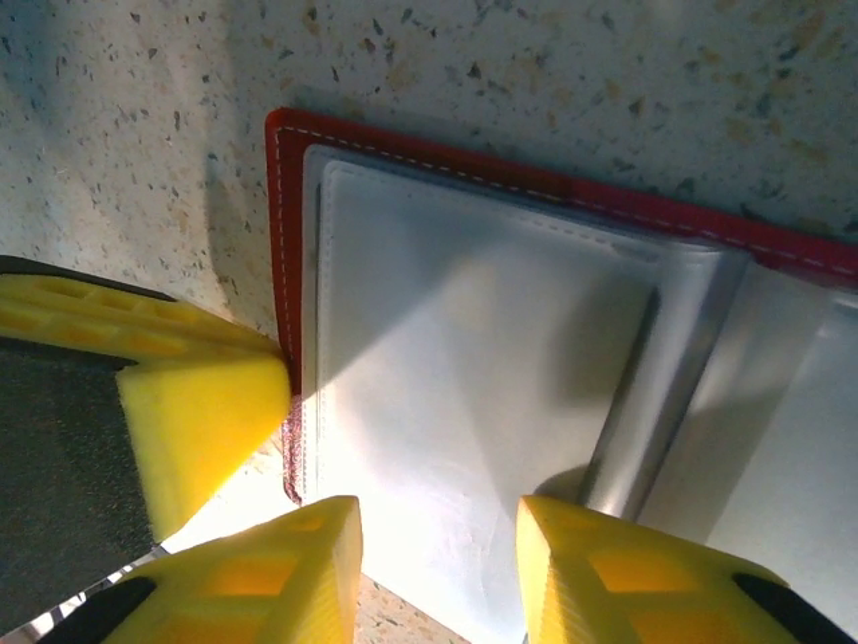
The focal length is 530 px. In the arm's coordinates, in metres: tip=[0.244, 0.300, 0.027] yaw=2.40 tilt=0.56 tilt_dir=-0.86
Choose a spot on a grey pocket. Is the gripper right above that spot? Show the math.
Grey pocket: pixel (471, 389)
Going straight down, the gripper lands at: (469, 486)
Offset right in the picture ≈ 0.000 m
Offset up in the picture ≈ 0.022 m
Picture right, in the arm's axes = (cos(yaw), sin(yaw)) = (cos(2.40), sin(2.40)) = (-0.737, 0.675)
Picture up, in the arm's axes = (-sin(yaw), cos(yaw)) = (-0.675, -0.737)
Move = offset right × picture right + offset up × picture up = 0.000 × (-0.737, 0.675) + 0.022 × (-0.675, -0.737) = (-0.015, -0.016) m
Target = tip + move = (0.244, 0.300) + (-0.015, -0.016) = (0.229, 0.284) m
Length of the move = √((-0.015)² + (-0.016)²) = 0.022 m
Lined up (within 0.02 m)? 0.022 ≥ 0.02, so no
